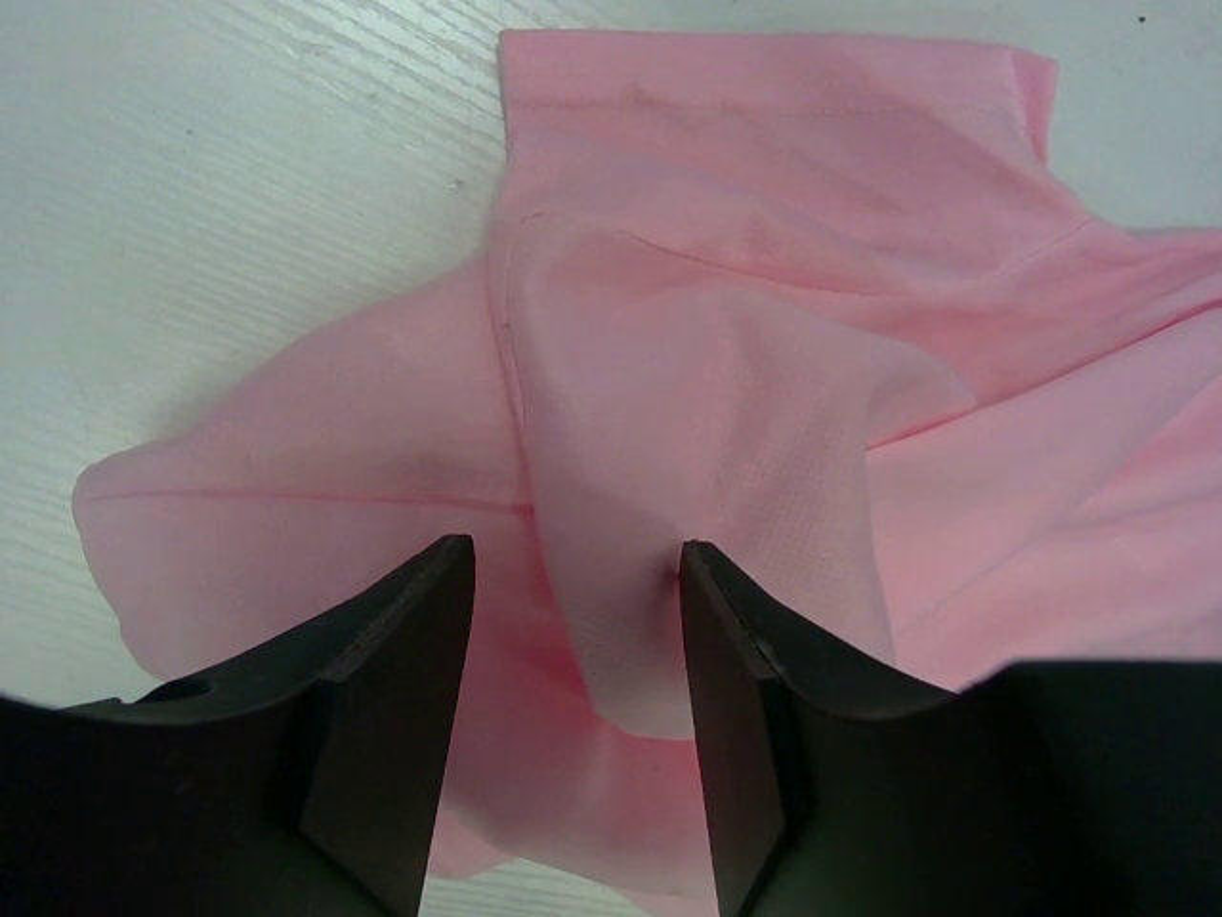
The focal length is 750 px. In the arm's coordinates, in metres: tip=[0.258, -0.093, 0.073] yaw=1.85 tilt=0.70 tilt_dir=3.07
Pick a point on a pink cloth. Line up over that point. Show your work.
Pink cloth: pixel (791, 314)
Where the gripper would land: (559, 533)
Gap right in the image ~ 0.060 m
Gap up in the image ~ 0.045 m
Image right, in the arm's axes = (cos(yaw), sin(yaw)) = (cos(1.85), sin(1.85)) = (-0.276, 0.961)
Image up, in the arm's axes = (-sin(yaw), cos(yaw)) = (-0.961, -0.276)
Move = gap right * image right + gap up * image up = 0.060 * (-0.276, 0.961) + 0.045 * (-0.961, -0.276) = (-0.060, 0.045) m
New position = tip + move = (0.258, -0.093) + (-0.060, 0.045) = (0.198, -0.048) m
Length of the move = sqrt((-0.060)**2 + 0.045**2) = 0.075 m
Lined up already (within 0.02 m)? 0.075 >= 0.02, so no
